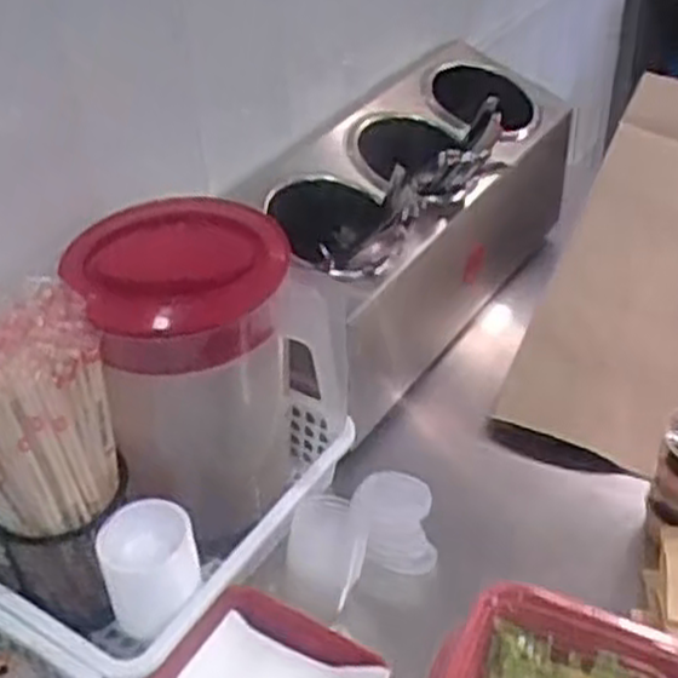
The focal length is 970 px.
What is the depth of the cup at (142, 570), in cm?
60.1
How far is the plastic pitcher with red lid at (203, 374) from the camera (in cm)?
64.7
